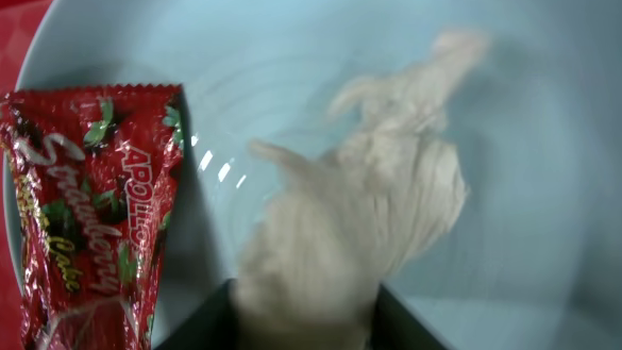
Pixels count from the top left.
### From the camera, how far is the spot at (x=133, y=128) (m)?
0.105

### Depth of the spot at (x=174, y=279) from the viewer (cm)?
12.4

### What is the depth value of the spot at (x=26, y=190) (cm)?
9.9

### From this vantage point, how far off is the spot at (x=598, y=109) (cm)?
8.9

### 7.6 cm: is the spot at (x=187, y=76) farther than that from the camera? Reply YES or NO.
YES

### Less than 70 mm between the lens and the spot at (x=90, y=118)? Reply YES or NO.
NO

